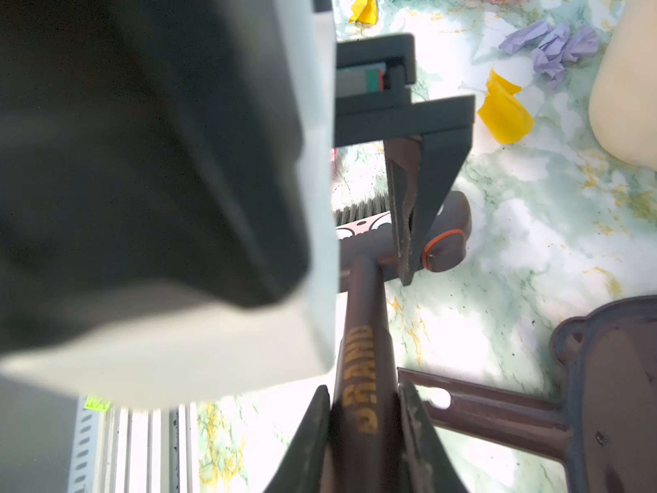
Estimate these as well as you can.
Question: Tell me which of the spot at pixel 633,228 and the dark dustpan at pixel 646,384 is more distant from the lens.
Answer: The spot at pixel 633,228

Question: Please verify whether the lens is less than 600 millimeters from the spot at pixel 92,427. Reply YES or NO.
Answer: YES

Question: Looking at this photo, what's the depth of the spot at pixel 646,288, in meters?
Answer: Approx. 0.158 meters

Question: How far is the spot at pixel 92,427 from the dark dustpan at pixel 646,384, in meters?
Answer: Approx. 0.505 meters

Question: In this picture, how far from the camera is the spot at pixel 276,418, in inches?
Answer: Approx. 9.9 inches

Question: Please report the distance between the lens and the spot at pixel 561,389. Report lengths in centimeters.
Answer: Approx. 16.5 centimeters

